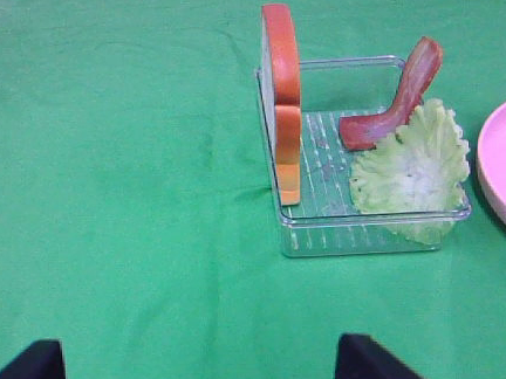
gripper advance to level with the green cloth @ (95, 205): 14.2 in
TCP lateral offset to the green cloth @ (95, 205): Left 3.2 in
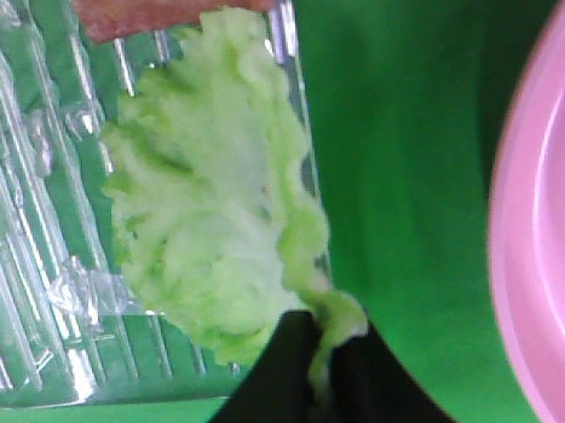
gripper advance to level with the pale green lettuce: 1.5 in
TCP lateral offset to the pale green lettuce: Left 1.1 in
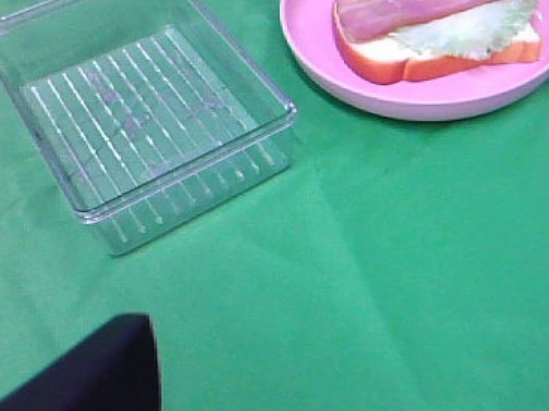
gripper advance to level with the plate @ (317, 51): 16.5 in
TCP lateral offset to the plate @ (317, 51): Left 1.3 in
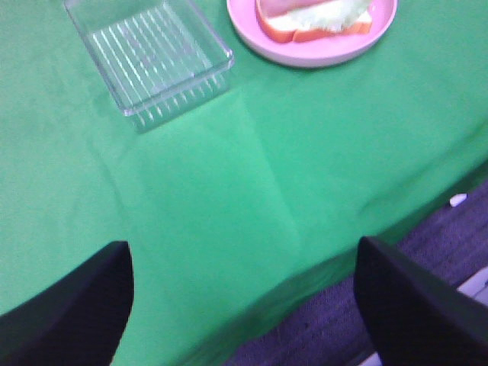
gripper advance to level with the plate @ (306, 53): 14.9 in
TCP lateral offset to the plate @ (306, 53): Right 3.3 in
